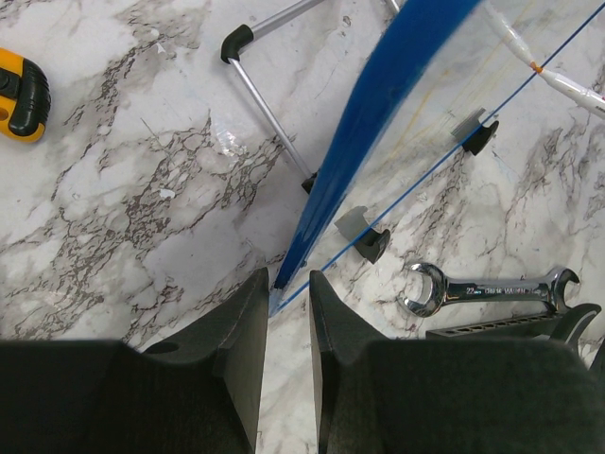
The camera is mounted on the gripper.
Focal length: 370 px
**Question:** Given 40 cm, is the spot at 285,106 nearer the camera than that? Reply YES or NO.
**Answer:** YES.

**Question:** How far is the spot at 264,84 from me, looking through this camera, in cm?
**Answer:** 24.2 cm.

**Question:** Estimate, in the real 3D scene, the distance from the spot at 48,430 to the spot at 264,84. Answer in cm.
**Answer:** 24.0 cm.

